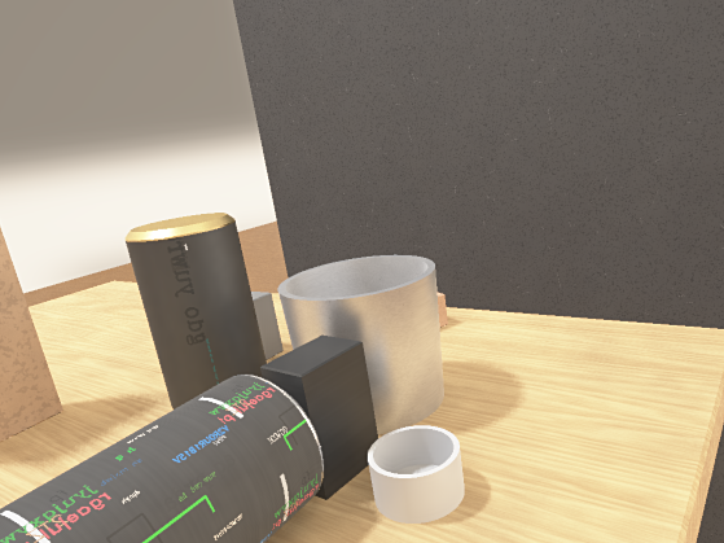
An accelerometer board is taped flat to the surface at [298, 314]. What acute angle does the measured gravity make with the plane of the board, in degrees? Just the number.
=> 3
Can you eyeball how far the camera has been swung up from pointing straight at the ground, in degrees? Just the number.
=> 76
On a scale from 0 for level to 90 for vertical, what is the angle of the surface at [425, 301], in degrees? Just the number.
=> 87
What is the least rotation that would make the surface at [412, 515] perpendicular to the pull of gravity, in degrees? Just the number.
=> 90
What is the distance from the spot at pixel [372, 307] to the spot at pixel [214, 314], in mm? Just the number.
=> 113
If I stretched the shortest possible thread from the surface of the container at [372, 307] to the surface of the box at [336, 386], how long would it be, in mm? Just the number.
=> 5
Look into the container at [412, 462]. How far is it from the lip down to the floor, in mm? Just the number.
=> 20
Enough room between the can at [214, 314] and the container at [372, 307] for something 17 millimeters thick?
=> Yep.
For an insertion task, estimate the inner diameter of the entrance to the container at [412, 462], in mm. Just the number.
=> 36
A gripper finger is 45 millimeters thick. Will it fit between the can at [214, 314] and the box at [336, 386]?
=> Yep.
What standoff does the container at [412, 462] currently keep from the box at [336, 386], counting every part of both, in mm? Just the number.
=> 15
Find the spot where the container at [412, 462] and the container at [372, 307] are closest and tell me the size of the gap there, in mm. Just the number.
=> 36
